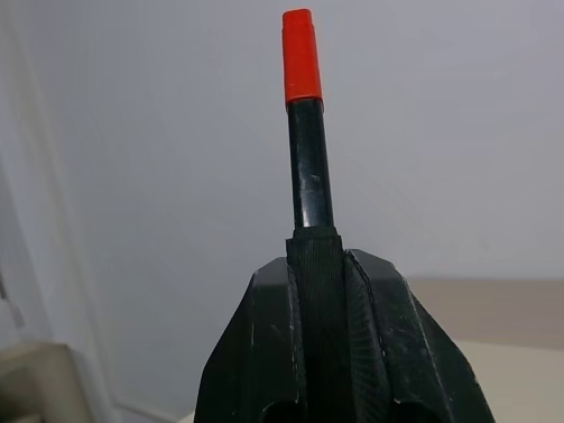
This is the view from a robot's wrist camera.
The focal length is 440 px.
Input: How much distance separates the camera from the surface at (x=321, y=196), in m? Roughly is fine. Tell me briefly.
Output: The surface at (x=321, y=196) sits about 0.10 meters away.
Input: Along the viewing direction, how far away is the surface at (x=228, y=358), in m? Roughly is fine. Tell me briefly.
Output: Roughly 0.07 meters.
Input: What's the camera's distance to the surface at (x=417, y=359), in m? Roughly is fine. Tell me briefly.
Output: About 0.06 meters from the camera.
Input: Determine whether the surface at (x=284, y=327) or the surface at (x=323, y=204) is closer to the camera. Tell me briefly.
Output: The surface at (x=284, y=327) is in front.
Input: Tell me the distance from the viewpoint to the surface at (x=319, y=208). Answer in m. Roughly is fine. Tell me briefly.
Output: Roughly 0.10 meters from the viewpoint.
